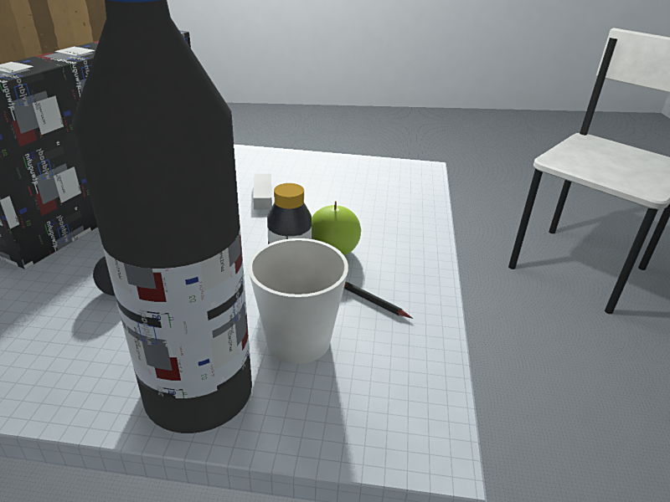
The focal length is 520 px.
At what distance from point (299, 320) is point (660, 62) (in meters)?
1.933

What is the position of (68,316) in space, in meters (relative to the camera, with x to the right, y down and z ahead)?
(-0.254, 0.063, 0.500)

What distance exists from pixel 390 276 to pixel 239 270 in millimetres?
251

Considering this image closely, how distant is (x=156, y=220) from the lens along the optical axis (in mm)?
293

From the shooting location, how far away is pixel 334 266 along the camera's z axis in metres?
0.461

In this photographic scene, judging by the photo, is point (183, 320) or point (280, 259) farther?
point (280, 259)

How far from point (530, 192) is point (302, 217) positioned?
1575 mm

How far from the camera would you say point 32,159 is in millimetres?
529

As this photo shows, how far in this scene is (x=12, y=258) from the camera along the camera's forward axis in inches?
21.99

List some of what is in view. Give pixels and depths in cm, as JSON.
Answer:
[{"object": "pen", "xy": [375, 299], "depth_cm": 52.8}, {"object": "block", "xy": [262, 191], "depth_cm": 68.8}, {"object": "cup", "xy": [298, 315], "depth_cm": 41.7}]

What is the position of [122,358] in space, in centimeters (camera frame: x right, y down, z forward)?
(-18.6, 9.4, 45.9)

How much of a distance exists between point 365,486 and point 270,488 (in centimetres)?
7.0

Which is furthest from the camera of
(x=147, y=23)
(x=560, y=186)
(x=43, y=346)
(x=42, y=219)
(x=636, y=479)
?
(x=560, y=186)

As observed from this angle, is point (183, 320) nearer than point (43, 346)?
Yes

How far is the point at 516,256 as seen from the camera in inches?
80.74

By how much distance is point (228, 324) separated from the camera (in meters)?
0.360

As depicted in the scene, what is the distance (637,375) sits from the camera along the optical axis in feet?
5.374

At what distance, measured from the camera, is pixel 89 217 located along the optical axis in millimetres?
616
